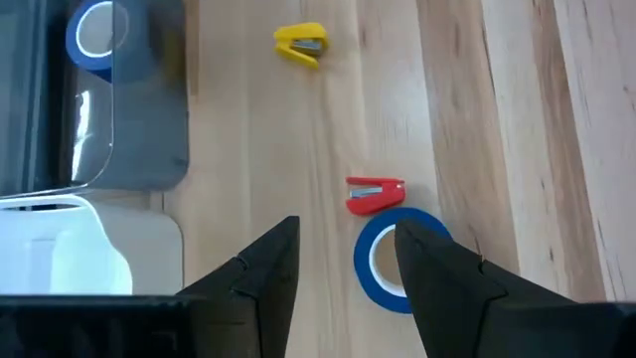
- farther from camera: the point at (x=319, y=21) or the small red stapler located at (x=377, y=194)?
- The point at (x=319, y=21)
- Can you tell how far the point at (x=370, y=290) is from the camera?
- 19.8 cm
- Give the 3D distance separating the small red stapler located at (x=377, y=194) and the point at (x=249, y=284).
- 16.1 cm
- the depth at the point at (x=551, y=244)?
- 20.2 cm
